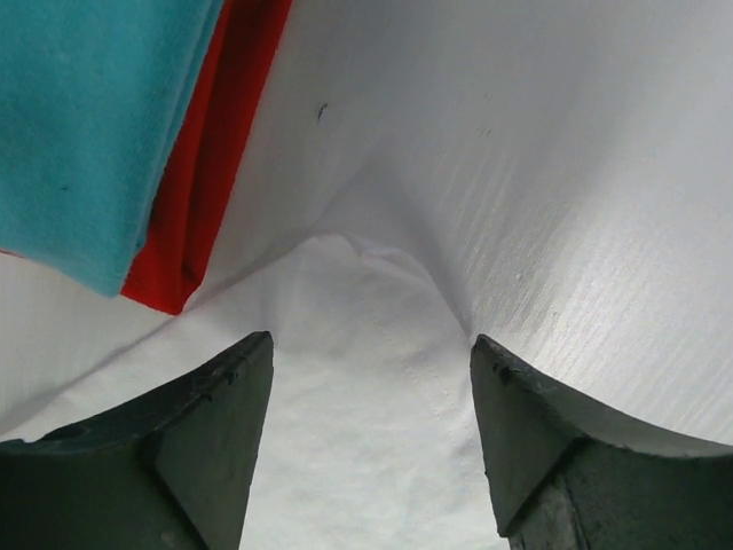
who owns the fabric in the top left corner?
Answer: Can't tell who owns it from the photo.
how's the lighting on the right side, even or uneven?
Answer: Uneven, with soft shadows.
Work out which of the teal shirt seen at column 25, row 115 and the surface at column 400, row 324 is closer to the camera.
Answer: The teal shirt seen at column 25, row 115
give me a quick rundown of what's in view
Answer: A piece of white fabric lies on a pale surface, with its edge coming to a rounded corner between two dark gripper fingers. Teal and red fabric sits in the top left. The rest of the surface on the right is clear apart from some small marks.
